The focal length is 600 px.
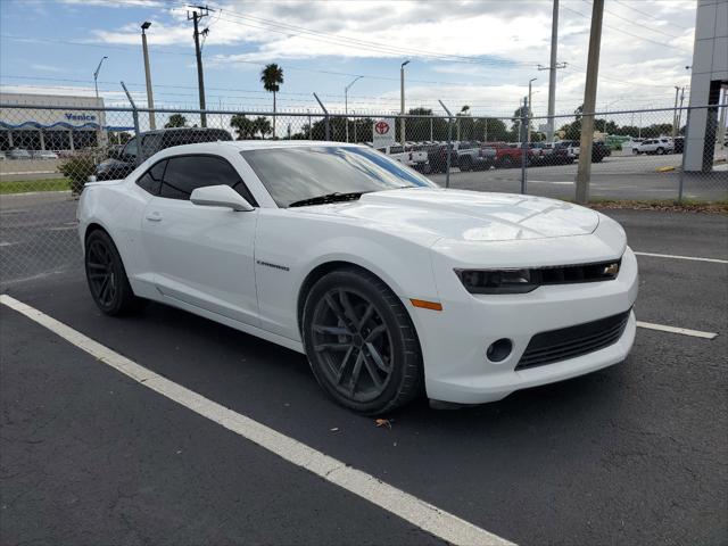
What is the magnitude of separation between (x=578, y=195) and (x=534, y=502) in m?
11.3

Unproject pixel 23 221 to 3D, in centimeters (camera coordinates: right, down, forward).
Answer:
(-722, -110, 1269)

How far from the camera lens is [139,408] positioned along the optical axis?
3391 mm

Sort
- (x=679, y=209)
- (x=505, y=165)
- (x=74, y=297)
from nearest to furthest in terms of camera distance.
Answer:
(x=74, y=297) < (x=679, y=209) < (x=505, y=165)

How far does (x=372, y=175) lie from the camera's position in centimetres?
421

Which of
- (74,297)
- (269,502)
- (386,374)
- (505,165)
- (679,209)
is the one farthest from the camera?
(505,165)

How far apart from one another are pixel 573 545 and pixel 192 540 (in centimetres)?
140

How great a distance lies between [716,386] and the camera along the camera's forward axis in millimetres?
3453

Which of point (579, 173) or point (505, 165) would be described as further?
point (505, 165)

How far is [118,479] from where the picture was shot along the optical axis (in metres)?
2.67

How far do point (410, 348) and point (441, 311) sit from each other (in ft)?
0.87

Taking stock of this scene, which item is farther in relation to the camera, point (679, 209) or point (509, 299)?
point (679, 209)

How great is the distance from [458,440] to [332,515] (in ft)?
2.70

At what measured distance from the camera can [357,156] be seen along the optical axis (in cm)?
445

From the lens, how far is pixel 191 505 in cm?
246

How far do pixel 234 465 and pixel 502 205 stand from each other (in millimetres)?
2065

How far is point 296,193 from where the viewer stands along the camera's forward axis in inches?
146

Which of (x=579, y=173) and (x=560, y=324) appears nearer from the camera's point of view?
(x=560, y=324)

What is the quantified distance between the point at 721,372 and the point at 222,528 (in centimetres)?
305

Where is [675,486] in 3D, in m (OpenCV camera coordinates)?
(1.30, 0.89, 2.49)

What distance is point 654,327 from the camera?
177 inches

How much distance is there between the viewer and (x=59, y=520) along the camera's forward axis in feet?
7.83

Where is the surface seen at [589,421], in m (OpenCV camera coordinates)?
(1.16, 0.76, 3.06)
